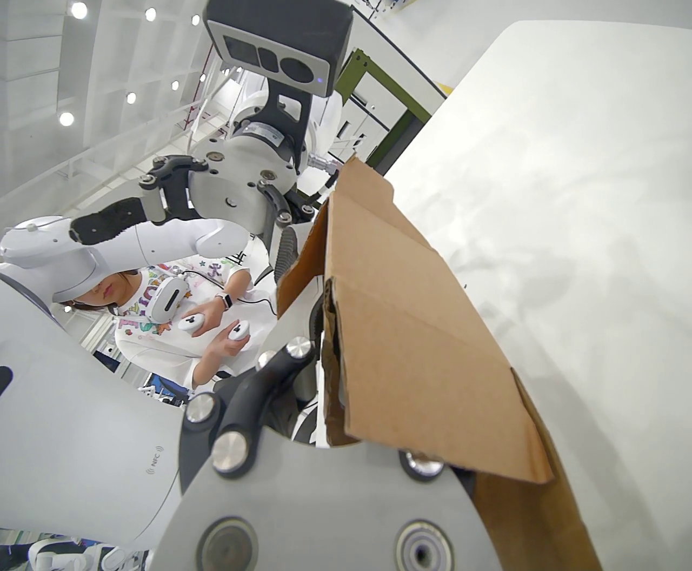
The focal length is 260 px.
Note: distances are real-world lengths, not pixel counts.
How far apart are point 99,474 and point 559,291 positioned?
0.56m

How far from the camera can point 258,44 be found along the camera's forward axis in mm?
115

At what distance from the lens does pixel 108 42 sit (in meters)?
3.35

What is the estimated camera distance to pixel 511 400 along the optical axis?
0.09 m

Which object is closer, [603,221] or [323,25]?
[323,25]

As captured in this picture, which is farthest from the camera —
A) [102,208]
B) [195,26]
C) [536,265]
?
[195,26]

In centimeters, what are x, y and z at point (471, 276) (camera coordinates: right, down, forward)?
(14.0, 0.7, 27.3)

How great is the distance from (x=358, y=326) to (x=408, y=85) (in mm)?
1320

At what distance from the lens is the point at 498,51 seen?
378 mm

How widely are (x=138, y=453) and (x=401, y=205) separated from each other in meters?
0.57

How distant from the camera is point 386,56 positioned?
42.56 inches

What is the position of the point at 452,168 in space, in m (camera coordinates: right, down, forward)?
(0.164, -0.148, 0.374)

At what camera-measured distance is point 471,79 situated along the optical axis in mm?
416

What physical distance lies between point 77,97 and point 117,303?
4918 millimetres

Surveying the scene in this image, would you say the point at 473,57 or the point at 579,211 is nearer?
the point at 579,211

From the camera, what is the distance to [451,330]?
0.10m

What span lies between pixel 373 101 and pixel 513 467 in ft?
4.95

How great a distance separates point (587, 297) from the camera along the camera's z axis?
0.18 metres

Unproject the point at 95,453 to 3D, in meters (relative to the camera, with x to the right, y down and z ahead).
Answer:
(-0.325, 0.245, 0.306)

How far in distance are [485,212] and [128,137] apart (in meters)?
6.25

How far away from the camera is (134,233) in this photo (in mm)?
446

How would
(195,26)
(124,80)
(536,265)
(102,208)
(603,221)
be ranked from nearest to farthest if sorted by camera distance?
(102,208)
(603,221)
(536,265)
(124,80)
(195,26)
